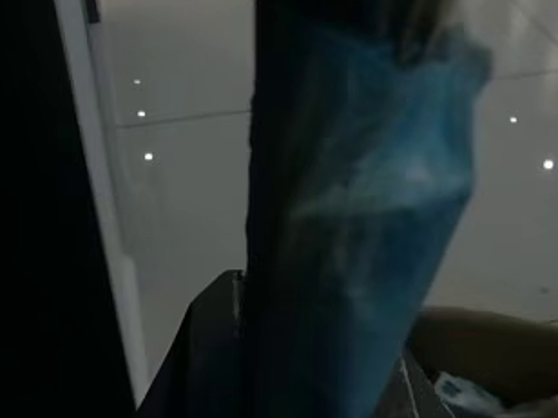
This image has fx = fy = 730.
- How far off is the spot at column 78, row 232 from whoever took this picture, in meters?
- That's 0.368 meters.
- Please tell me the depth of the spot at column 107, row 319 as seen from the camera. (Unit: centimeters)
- Estimated at 42.0 centimeters.
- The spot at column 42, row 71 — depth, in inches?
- 11.9 inches, roughly.
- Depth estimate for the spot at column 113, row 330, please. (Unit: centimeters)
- It's roughly 42.8 centimeters from the lens.
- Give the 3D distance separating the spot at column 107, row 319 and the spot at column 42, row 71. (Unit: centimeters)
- Around 17.1 centimeters, point to point.
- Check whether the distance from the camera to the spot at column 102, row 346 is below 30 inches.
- yep
